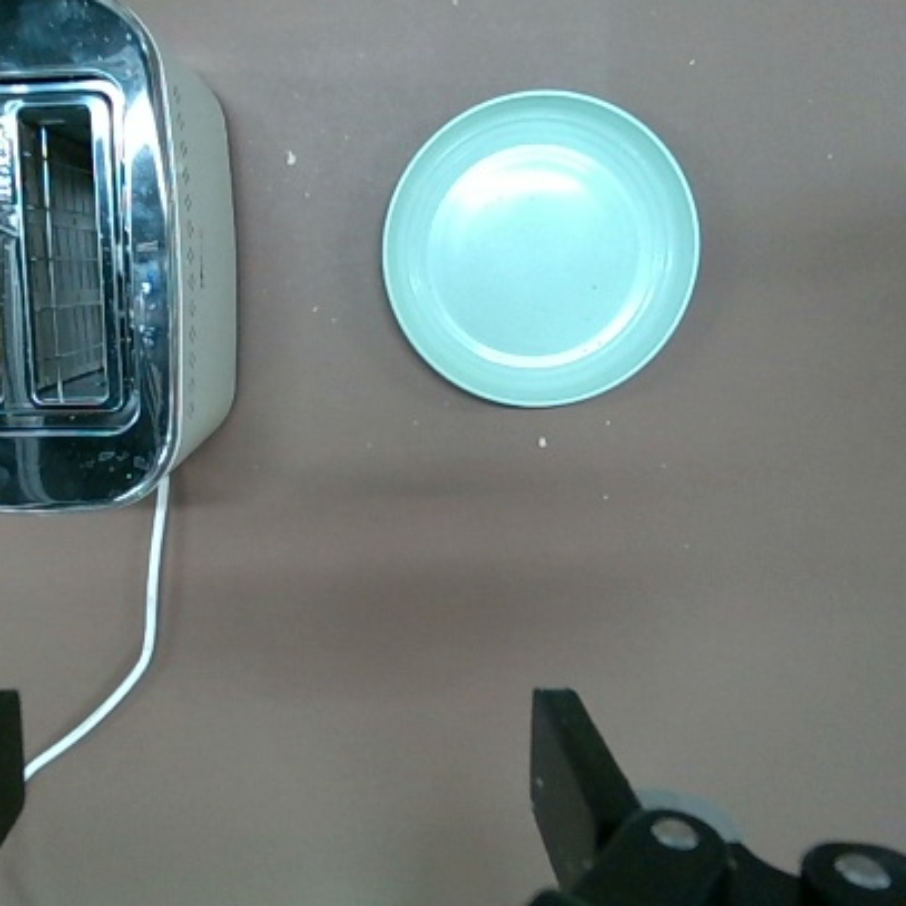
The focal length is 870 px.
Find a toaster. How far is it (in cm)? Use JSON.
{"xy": [101, 136], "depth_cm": 39.4}
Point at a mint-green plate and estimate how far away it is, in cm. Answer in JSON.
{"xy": [542, 221], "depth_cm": 55.9}
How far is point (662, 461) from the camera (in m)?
0.583
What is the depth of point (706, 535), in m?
0.588
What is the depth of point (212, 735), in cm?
62.8
